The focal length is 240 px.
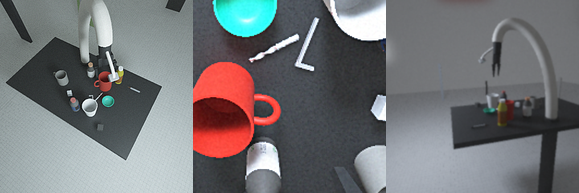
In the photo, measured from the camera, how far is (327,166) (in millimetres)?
479

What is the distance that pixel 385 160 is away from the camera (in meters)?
0.433

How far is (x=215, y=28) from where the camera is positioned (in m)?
0.335

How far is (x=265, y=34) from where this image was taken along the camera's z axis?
0.349 m

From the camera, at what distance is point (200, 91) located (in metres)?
0.278

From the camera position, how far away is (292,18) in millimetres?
344
